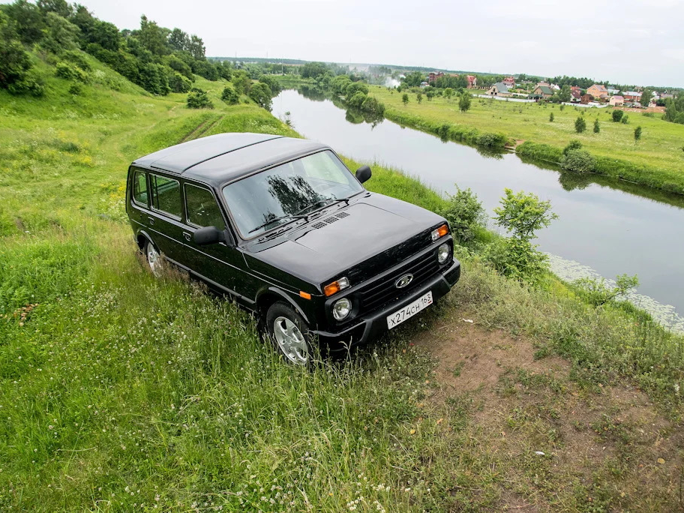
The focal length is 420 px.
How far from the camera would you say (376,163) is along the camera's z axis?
67.1ft

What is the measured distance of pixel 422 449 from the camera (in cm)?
305

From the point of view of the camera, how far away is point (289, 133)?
88.4 feet

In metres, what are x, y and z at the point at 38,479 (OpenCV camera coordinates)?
(-2.28, 1.68, 3.15)

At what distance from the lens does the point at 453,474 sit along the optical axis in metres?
2.83

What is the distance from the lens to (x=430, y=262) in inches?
172

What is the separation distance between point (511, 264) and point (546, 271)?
152 cm

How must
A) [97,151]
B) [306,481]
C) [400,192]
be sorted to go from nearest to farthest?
[306,481], [400,192], [97,151]

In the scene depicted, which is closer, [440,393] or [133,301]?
[440,393]

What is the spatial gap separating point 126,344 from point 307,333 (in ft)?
7.33

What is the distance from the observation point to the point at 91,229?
925 cm

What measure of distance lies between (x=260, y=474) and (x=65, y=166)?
61.5 feet

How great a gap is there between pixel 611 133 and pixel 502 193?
30330 mm

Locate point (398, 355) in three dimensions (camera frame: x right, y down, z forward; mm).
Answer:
(549, 955, 4062)

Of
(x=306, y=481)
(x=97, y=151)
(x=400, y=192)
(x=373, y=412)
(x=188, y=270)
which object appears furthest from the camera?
(x=97, y=151)

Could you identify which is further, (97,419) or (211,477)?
(97,419)

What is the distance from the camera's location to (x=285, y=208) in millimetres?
4548

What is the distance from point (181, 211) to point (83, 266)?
104 inches

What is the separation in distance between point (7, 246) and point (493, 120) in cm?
5683

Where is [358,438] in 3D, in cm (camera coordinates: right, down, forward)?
(13, 139, 320)

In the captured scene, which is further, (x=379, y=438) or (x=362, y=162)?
(x=362, y=162)

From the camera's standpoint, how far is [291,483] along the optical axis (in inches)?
112

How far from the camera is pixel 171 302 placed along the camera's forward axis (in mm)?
5277
